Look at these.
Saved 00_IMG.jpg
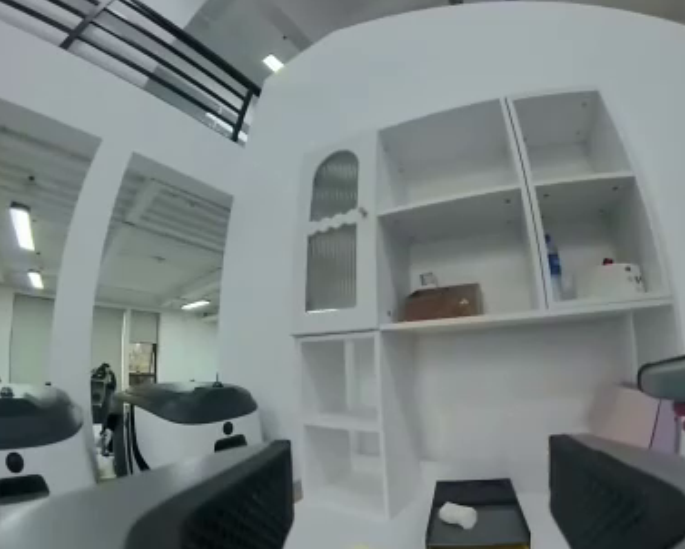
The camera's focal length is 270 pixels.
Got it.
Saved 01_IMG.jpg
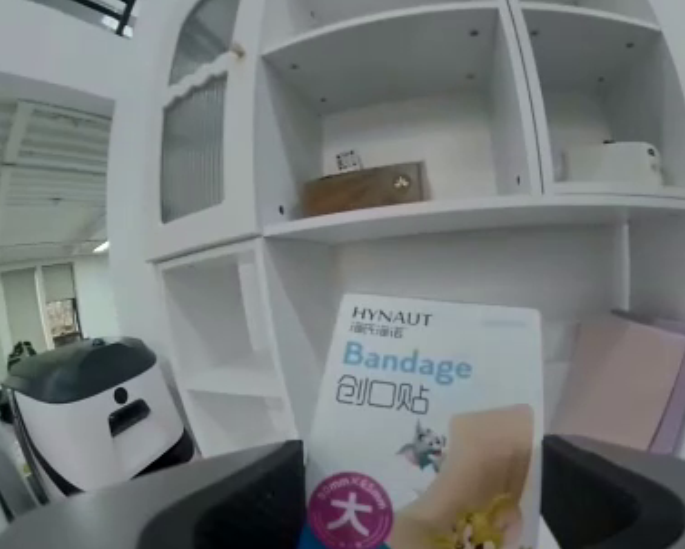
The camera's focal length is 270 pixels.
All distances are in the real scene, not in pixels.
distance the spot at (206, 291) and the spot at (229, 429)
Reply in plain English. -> The distance is about 33.5 cm.
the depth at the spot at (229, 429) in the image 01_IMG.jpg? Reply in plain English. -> I'd say 62.3 cm.
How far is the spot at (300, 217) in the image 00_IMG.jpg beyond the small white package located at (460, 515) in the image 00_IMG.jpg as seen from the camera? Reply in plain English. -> Roughly 55.9 cm farther from the camera.
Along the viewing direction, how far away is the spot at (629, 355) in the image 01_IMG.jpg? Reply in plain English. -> I'd say 27.6 cm.
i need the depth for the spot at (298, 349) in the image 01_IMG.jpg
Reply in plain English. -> The depth is 49.1 cm.
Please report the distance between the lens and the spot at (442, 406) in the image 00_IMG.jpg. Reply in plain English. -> About 80.6 cm.
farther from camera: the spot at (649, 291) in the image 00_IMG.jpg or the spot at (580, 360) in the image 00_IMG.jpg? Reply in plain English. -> The spot at (580, 360) in the image 00_IMG.jpg is more distant.
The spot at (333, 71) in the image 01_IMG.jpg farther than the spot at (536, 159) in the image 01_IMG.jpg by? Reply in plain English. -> Close to 21.4 cm.
